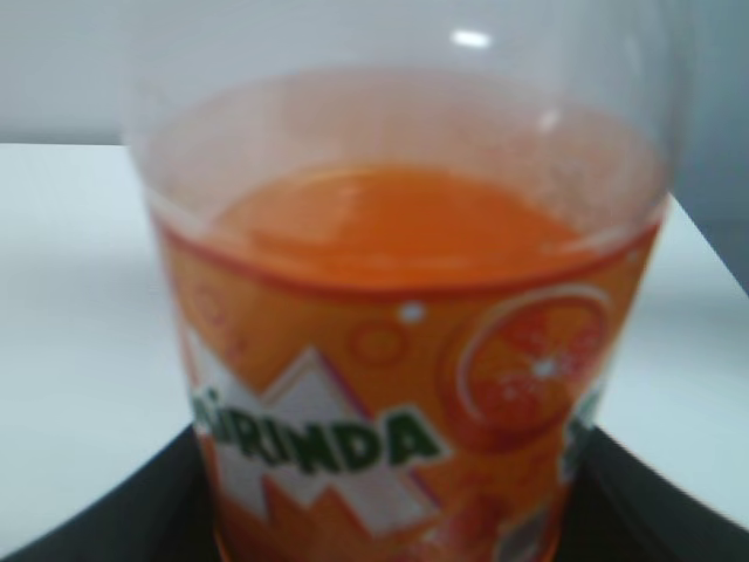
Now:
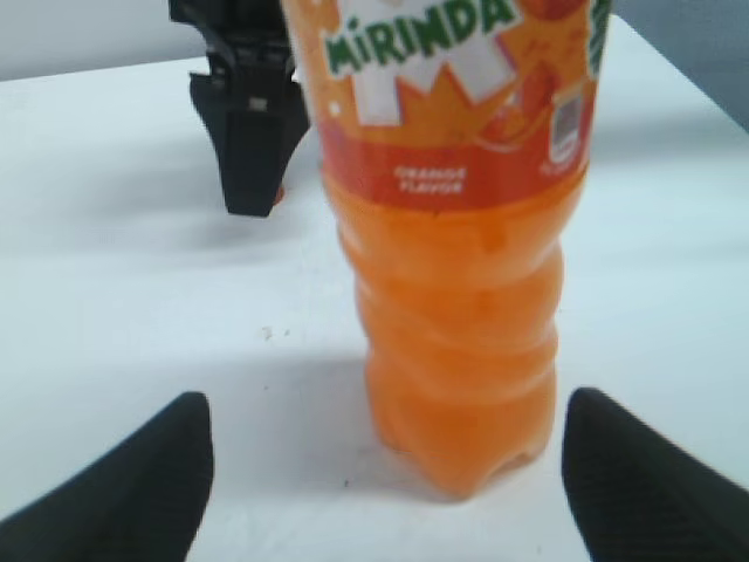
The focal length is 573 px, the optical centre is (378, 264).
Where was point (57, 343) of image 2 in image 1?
out of view
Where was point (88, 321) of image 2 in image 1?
out of view
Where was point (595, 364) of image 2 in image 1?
out of view
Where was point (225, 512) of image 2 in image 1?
out of view
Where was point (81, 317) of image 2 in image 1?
out of view
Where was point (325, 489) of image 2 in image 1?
out of view
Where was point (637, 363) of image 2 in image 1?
out of view
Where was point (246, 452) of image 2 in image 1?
out of view
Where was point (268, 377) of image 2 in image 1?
out of view
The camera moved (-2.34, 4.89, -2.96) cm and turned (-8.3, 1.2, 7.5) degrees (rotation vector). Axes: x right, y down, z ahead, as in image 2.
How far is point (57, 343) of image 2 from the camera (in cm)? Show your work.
Same point in image 1: out of view, so can't triangulate
Estimated depth ≈ 29.2 cm
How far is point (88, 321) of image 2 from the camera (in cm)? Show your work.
Same point in image 1: out of view, so can't triangulate
Estimated depth ≈ 30.3 cm
